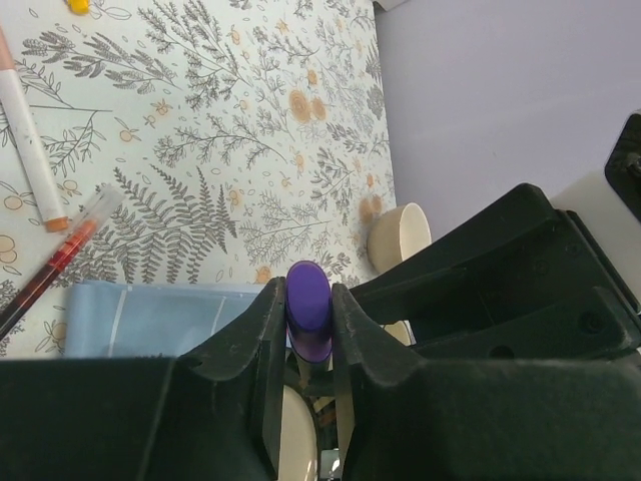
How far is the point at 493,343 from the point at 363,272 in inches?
15.37

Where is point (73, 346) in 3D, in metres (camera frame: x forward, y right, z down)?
(0.228, -0.140, 0.060)

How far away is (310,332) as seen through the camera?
124 millimetres

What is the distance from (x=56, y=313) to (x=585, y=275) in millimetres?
275

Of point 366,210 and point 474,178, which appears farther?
point 474,178

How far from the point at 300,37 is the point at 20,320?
419 millimetres

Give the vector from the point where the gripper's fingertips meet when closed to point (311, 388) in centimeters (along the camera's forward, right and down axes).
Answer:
(1.6, 0.1, 4.3)

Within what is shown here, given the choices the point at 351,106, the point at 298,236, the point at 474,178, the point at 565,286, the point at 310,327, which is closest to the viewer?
the point at 310,327

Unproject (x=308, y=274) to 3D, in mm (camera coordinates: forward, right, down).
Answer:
(133, -1, 10)

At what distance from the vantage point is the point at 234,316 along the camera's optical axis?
33.2cm

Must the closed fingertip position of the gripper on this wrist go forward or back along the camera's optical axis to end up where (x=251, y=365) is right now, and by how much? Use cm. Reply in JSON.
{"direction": "back", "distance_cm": 7.6}

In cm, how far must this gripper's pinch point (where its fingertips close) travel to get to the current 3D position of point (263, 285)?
23.6

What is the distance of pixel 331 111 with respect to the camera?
0.52 m

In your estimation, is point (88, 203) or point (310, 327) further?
point (88, 203)

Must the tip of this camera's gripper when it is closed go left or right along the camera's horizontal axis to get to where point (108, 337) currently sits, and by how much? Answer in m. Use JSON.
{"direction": "left", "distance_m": 0.129}

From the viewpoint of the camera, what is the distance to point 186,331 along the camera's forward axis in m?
0.30

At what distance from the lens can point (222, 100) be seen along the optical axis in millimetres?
360

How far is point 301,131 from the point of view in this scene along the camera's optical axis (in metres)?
0.46

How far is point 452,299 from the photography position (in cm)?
19.9

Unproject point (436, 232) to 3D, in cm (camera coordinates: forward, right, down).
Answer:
(67.2, 21.1, -1.9)

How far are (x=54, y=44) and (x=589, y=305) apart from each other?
322mm

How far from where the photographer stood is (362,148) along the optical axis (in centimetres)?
57.7

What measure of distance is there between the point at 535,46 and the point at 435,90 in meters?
0.15

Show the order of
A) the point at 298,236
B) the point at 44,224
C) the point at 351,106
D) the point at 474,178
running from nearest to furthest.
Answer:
the point at 44,224 < the point at 298,236 < the point at 351,106 < the point at 474,178

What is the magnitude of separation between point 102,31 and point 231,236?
0.18 metres

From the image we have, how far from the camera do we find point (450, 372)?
0.03 metres

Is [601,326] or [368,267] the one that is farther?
[368,267]
